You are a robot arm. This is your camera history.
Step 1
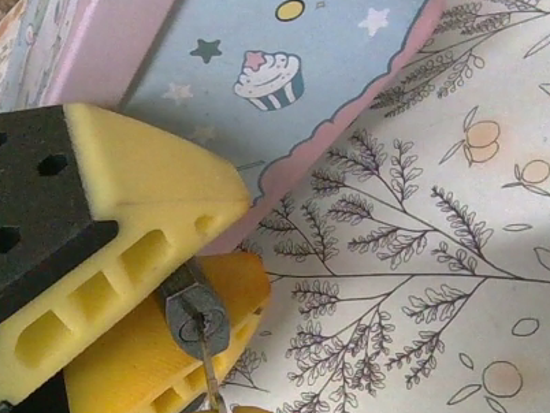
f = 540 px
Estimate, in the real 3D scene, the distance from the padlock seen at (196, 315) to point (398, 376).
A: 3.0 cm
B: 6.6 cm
B
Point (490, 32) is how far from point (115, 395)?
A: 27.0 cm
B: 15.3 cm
B
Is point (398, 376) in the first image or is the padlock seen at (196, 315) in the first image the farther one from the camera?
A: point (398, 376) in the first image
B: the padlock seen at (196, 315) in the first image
A
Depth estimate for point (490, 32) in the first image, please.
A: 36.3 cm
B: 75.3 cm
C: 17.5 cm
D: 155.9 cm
C
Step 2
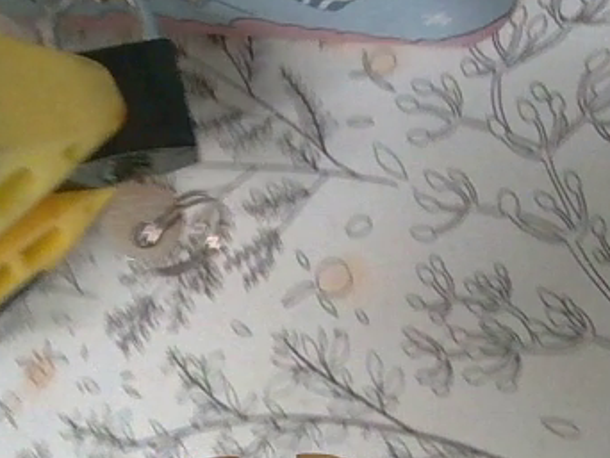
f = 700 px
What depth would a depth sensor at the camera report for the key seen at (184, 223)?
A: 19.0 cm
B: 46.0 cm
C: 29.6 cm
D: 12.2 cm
A
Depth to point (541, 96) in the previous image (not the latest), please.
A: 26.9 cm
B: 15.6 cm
B
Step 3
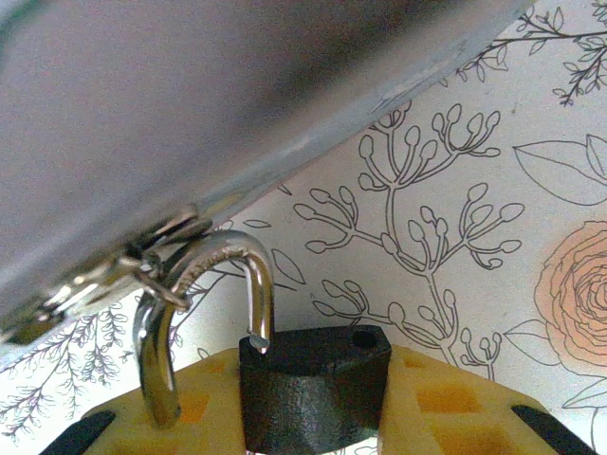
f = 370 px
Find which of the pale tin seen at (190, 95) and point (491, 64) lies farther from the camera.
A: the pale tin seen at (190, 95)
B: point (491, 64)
B
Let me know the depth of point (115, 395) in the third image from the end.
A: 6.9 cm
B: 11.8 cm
B
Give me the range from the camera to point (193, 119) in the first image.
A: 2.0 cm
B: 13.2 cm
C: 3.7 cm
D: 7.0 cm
B
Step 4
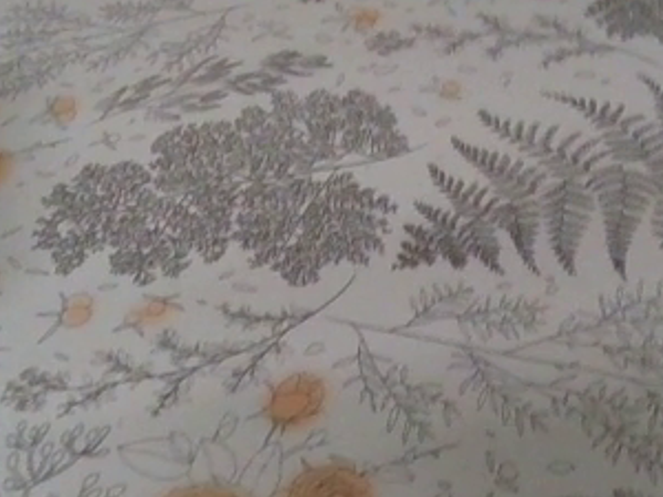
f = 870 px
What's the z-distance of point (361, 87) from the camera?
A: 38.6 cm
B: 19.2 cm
A
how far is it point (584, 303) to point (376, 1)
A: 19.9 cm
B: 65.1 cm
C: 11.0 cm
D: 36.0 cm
A
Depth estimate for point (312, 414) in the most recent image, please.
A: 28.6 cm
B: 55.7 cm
A
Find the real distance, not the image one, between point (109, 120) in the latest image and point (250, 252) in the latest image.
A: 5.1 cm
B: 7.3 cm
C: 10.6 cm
C
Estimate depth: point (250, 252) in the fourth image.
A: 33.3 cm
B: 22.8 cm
A
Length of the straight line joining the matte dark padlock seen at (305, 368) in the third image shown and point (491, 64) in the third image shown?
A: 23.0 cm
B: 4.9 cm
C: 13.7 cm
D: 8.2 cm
D
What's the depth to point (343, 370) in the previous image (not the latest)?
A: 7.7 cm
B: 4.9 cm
A
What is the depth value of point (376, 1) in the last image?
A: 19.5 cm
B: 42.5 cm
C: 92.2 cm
B
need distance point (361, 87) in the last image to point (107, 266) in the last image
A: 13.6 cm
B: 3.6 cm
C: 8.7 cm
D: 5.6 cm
A
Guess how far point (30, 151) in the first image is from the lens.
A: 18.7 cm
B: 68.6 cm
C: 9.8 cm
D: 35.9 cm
C
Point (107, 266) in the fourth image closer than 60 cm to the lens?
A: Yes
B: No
A
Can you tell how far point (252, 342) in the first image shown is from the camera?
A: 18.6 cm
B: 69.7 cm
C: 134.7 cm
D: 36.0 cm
A
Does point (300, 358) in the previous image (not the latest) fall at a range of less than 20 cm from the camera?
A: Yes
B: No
A
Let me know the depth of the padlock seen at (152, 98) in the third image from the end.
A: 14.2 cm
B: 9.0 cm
A
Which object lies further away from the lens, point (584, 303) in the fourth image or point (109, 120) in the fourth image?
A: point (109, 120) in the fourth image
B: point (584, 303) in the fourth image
A
